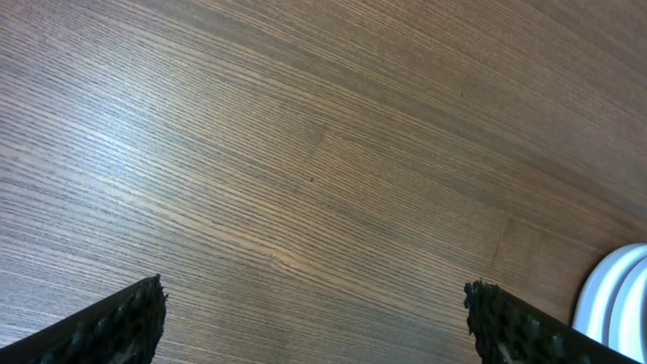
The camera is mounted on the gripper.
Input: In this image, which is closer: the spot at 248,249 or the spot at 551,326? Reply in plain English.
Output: The spot at 551,326 is closest.
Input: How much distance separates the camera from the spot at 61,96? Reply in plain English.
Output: About 0.187 m.
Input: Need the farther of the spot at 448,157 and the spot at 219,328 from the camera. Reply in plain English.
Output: The spot at 448,157, by depth.
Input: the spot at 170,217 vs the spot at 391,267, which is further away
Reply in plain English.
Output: The spot at 391,267 lies farther out.
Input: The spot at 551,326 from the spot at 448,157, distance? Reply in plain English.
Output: Close to 0.193 m.
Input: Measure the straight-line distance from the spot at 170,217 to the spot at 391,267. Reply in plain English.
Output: Around 0.149 m, point to point.
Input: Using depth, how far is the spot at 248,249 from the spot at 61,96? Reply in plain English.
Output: Close to 0.140 m.
